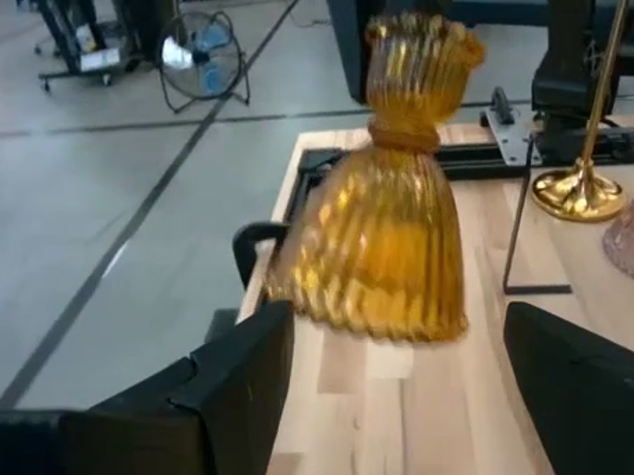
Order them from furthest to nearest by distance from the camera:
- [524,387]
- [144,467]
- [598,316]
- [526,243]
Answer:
[526,243] → [598,316] → [524,387] → [144,467]

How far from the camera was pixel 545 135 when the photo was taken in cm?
57.1

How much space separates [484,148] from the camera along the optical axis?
63.5cm

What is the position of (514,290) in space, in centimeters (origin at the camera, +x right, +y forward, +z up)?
(21.8, 47.7, -5.8)

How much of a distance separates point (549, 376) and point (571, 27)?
1.642 feet

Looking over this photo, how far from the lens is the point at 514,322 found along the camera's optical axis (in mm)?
97

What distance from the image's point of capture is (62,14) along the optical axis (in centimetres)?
356.1

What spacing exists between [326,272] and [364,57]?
0.083m

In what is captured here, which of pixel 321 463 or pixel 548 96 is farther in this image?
pixel 548 96

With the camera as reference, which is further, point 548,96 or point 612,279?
point 548,96

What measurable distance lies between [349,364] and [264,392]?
38.5 centimetres

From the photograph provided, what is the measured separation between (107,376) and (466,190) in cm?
155.9

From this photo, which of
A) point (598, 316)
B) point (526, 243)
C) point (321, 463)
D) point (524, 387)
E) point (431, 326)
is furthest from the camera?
point (526, 243)

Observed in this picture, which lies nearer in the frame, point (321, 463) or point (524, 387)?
point (524, 387)

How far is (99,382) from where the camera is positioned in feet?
5.516

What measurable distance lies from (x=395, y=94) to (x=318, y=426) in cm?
34.0

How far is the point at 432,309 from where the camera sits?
126 mm

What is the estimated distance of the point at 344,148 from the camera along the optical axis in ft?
2.518

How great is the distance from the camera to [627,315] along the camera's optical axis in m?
0.252

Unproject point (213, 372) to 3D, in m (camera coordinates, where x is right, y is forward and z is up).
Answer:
(-0.016, 0.071, -0.021)

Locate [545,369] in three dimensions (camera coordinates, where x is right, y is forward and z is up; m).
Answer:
(0.045, 0.083, -0.026)

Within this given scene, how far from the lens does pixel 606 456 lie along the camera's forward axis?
0.066 meters
